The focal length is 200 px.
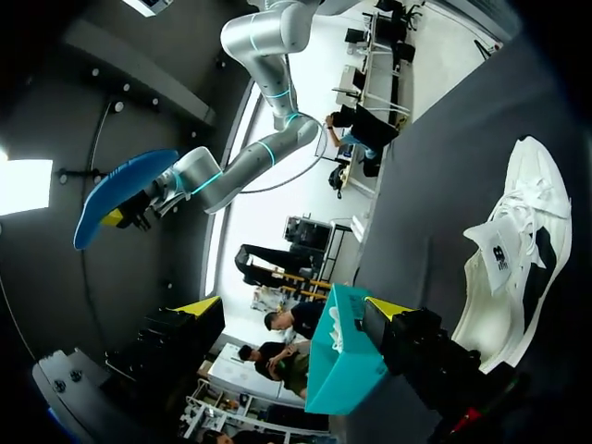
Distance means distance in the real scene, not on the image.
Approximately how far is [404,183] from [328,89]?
3299mm

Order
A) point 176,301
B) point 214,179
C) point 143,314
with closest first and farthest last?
point 214,179 < point 143,314 < point 176,301

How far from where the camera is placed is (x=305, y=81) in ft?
9.536

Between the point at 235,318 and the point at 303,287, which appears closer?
the point at 303,287

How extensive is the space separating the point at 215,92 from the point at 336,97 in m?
2.191

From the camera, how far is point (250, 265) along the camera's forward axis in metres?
2.426

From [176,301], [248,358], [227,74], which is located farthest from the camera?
[176,301]

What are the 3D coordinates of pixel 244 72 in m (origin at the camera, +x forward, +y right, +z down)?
(2.690, -0.917, -2.846)

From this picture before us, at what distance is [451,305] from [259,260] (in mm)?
2926

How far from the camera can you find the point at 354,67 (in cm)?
261.3

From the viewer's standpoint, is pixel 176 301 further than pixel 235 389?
Yes

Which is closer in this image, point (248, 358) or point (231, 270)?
point (248, 358)

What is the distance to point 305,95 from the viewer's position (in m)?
2.944

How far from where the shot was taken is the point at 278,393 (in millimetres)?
2062

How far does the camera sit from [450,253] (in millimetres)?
281

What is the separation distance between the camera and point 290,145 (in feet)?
1.835

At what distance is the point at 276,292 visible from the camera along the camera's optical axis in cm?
345.7

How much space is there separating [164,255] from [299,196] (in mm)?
2574

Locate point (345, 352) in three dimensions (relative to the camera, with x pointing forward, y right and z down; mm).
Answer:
(330, 105, 258)

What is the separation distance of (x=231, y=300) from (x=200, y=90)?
3976 millimetres

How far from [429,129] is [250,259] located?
2.495 m

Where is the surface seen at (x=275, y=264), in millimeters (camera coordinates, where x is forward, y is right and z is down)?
(2464, -245, 477)

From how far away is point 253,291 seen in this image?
3.535 metres
